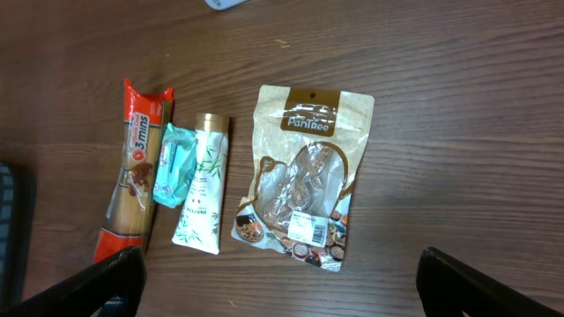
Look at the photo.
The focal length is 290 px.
Input: Which is the smaller physical object here, the small white label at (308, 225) or the brown PanTree pouch?
Output: the small white label
Input: The brown PanTree pouch won't move. To reach it, does the small white label go up or down in the image?
Output: up
Input: To get the gold cap at (212, 122) to the small white label, which way does it have to go in the frame: down or up?
Output: down
Input: To reach the brown PanTree pouch, does the gold cap at (212, 122) need to go left or right, judging by the image?
Output: right
Input: which way does the gold cap at (212, 122) need to move to get to the small white label? left or right?
Output: right
